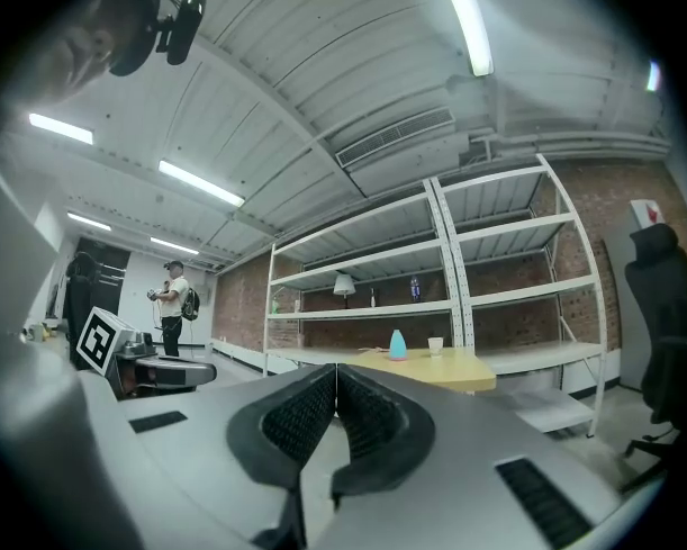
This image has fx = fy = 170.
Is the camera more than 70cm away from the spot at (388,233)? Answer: Yes.
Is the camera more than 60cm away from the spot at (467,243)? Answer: Yes.
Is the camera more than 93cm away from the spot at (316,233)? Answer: Yes.
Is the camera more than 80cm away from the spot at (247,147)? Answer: Yes.
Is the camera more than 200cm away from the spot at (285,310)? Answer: Yes.
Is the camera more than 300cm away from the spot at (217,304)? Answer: Yes.
